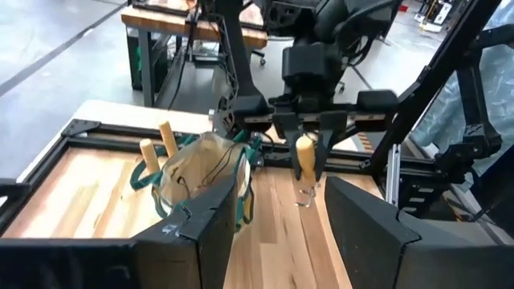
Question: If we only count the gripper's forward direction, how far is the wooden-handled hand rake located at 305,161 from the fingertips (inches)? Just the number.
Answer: 6.1

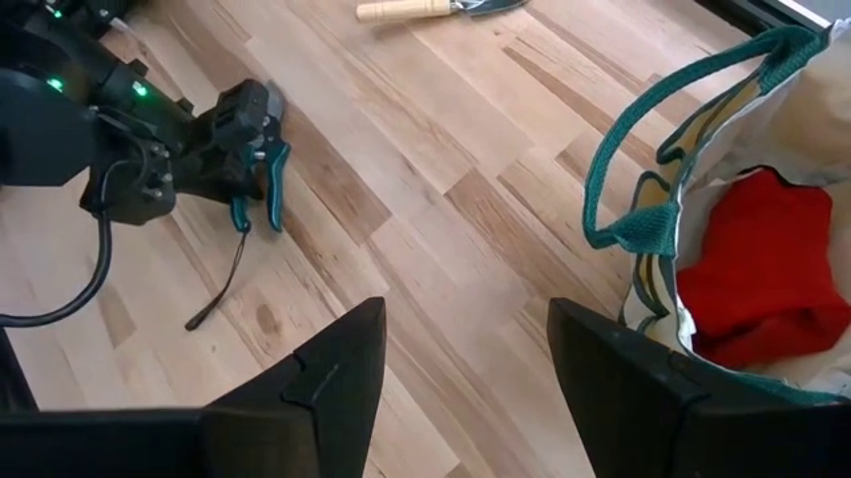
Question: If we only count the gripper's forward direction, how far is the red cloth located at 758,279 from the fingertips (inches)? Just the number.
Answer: 5.6

